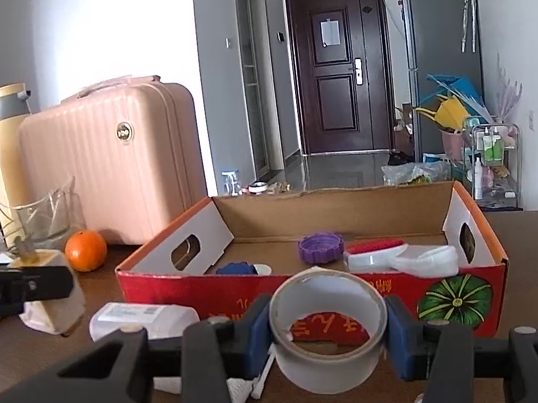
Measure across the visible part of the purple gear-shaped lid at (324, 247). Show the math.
Physical size ≈ 5.2 cm
Edges: (298, 253), (343, 244)
Size in pixels = sqrt((343 - 298)^2 + (253 - 244)^2) = 46 px
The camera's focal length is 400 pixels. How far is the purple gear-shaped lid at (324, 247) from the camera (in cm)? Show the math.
Distance from the camera = focal length * physical size / size in pixels = 400 * 5.2 / 46 = 45.2 cm
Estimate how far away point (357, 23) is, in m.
4.268
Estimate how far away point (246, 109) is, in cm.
349.4
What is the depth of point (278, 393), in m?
0.265
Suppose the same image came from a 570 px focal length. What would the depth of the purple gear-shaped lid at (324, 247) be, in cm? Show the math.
Distance from the camera = focal length * physical size / size in pixels = 570 * 5.2 / 46 = 64.4 cm
